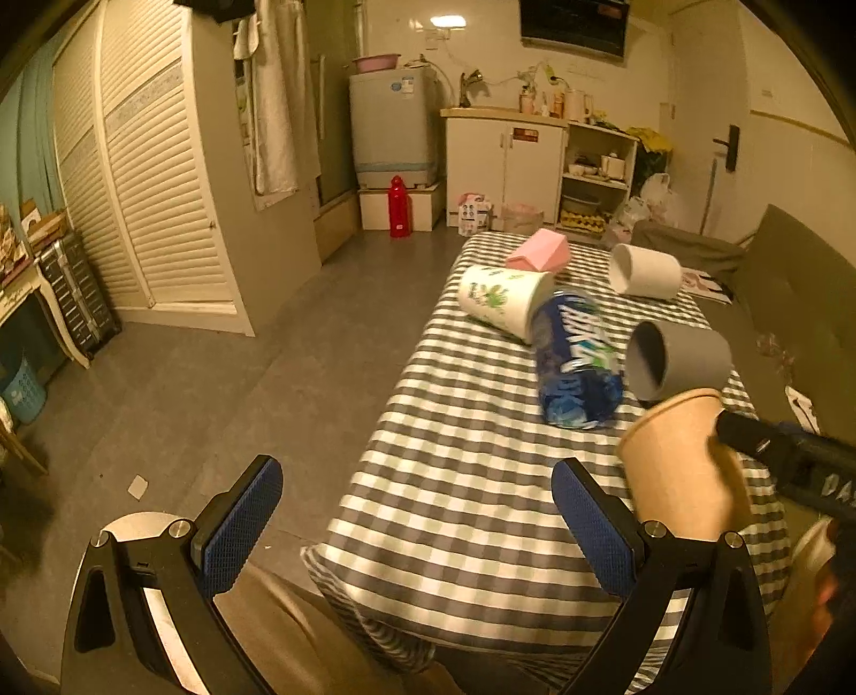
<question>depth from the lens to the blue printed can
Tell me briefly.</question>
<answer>The camera is 0.201 m from the blue printed can.</answer>
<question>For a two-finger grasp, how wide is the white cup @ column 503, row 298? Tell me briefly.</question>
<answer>About 0.055 m, judging by the image.</answer>
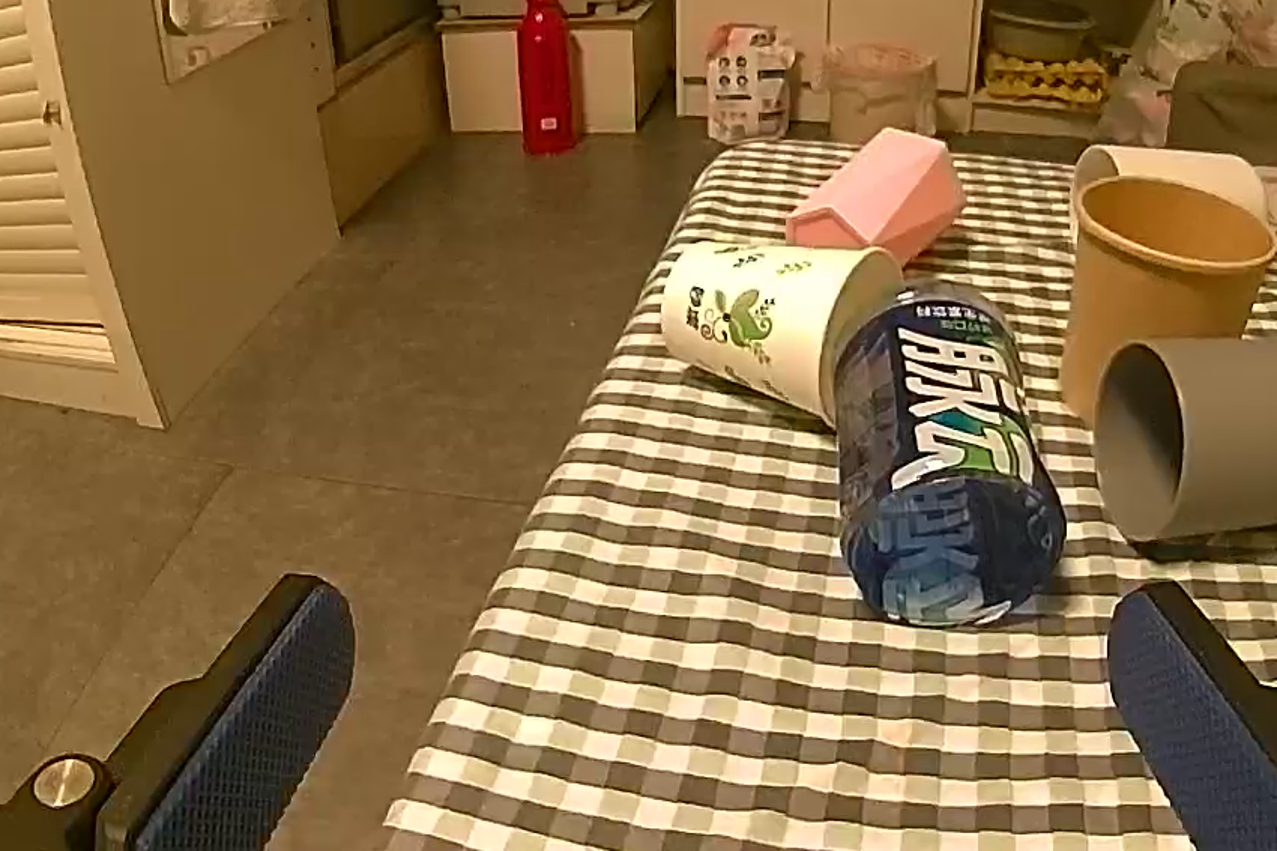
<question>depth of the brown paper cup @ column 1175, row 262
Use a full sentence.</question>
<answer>The camera is 0.304 m from the brown paper cup @ column 1175, row 262.</answer>
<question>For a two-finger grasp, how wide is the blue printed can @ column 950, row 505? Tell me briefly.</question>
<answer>About 0.058 m, judging by the image.</answer>
